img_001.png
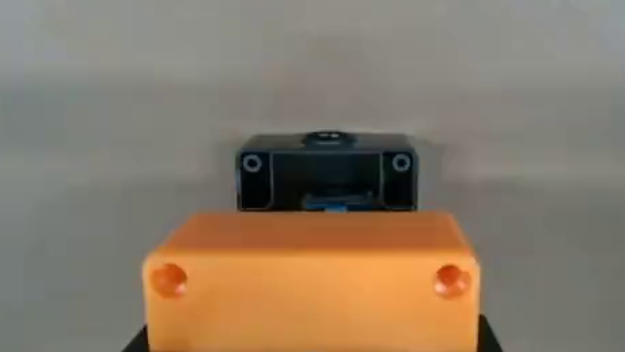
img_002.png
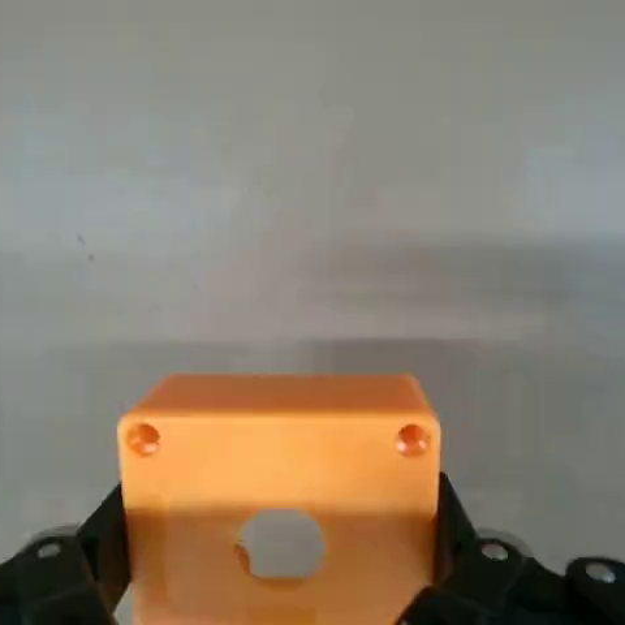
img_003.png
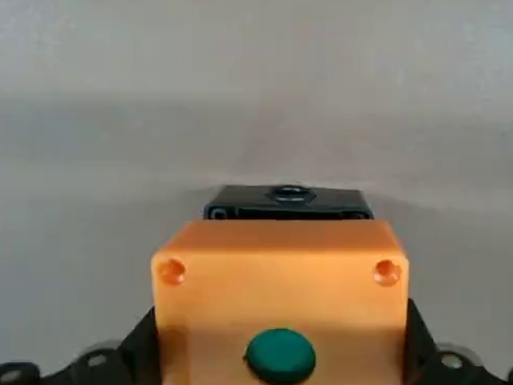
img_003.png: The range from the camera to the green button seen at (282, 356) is 12 centimeters.
